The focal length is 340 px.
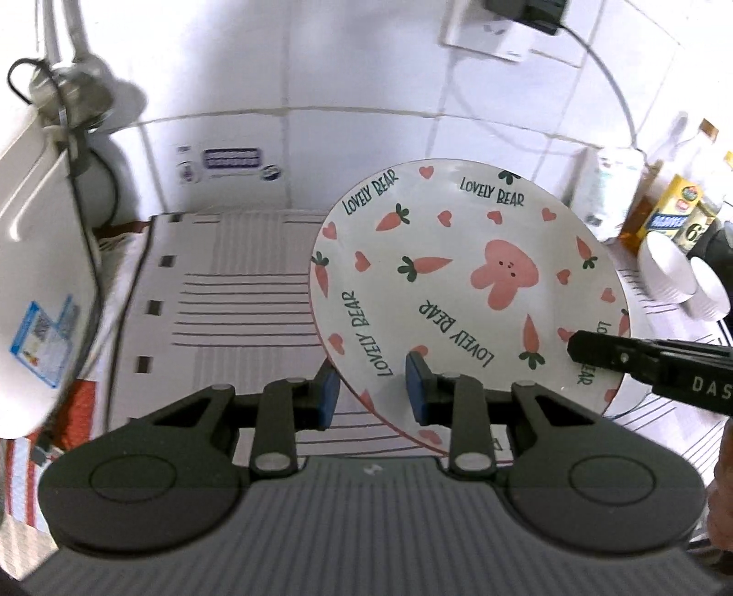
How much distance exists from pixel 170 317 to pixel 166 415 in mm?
236

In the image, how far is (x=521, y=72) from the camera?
27.6 centimetres

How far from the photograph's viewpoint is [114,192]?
1.010 feet

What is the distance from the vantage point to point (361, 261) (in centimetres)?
19.2

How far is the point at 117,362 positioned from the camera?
23.8cm

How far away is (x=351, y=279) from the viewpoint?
18.4cm

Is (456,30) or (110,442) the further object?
(456,30)

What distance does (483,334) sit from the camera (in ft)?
0.59

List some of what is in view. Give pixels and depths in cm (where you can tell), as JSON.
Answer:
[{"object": "white ribbed bowl", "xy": [674, 279]}, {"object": "striped mat", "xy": [228, 293], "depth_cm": 30.0}]

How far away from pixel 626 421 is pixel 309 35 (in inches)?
18.82

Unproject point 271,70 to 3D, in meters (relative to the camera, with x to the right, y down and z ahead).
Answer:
(-0.089, -0.192, 0.255)

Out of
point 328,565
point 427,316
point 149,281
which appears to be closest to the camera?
point 328,565

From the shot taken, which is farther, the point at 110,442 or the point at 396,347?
the point at 396,347

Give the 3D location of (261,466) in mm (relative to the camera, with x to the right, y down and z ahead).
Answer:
(-21, 36, 58)

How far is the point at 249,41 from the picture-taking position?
22.7 centimetres

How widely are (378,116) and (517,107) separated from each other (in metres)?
0.15

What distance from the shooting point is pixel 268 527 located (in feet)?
0.14

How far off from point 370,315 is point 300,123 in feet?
0.74
